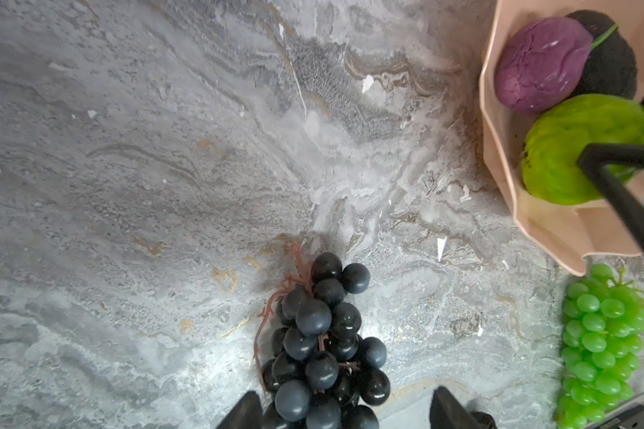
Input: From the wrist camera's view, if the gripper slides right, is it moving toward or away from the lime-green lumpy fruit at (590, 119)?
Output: toward
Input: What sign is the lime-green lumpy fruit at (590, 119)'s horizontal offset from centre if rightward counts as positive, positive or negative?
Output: positive
